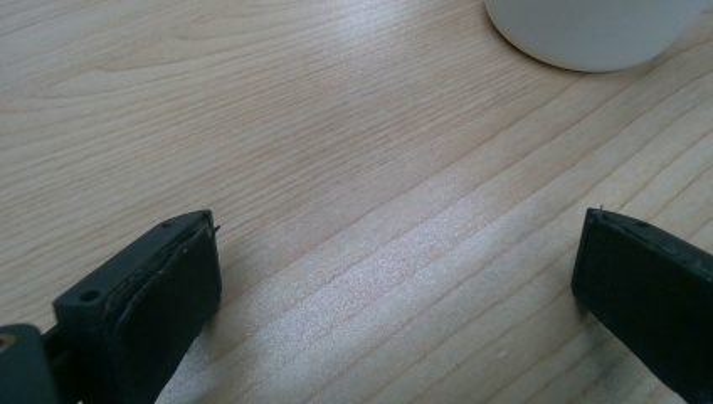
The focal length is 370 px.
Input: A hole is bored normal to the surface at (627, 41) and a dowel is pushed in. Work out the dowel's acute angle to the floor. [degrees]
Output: 4
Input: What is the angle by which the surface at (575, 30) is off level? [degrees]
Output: 86
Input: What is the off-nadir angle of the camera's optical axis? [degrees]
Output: 25
